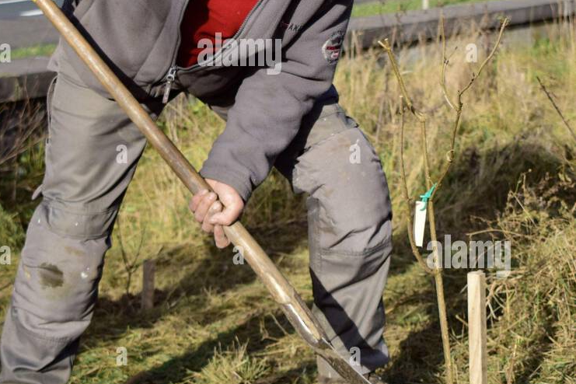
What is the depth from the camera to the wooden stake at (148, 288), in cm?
462.9
